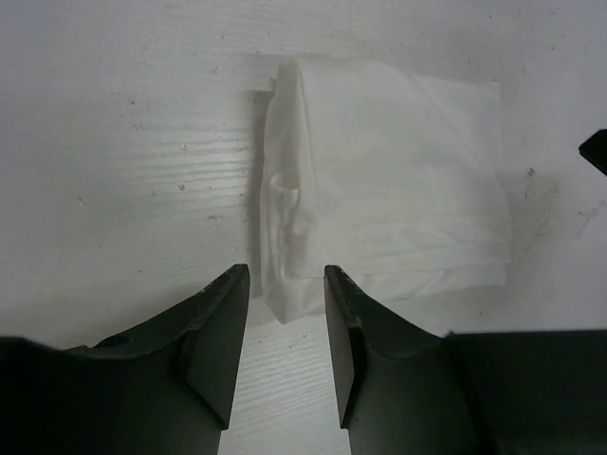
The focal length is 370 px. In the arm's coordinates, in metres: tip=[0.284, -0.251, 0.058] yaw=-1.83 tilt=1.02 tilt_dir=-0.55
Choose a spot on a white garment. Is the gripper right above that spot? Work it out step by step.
White garment: at (380, 187)
Where the gripper would land: (254, 271)
Offset right in the picture: about 0.062 m
Offset up in the picture: about 0.043 m
Picture right, in the arm's axes = (cos(yaw), sin(yaw)) = (cos(-1.83), sin(-1.83)) = (-0.256, -0.967)
Picture up, in the arm's axes = (-sin(yaw), cos(yaw)) = (0.967, -0.256)
Move = offset right * picture right + offset up * picture up = 0.062 * (-0.256, -0.967) + 0.043 * (0.967, -0.256) = (0.026, -0.071) m
New position = tip + move = (0.284, -0.251) + (0.026, -0.071) = (0.310, -0.322) m
Length of the move = sqrt(0.026^2 + (-0.071)^2) = 0.076 m
Lined up (within 0.02 m)? 0.076 >= 0.02, so no
